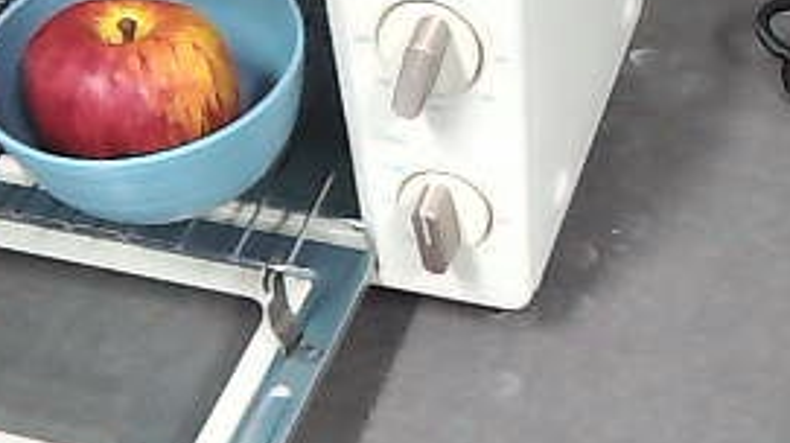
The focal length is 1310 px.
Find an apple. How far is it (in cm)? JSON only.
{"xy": [129, 74], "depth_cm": 44.4}
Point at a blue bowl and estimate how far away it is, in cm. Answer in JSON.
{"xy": [170, 185], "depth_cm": 44.8}
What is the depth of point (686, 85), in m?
0.646
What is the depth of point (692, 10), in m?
0.682
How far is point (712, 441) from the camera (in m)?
0.514
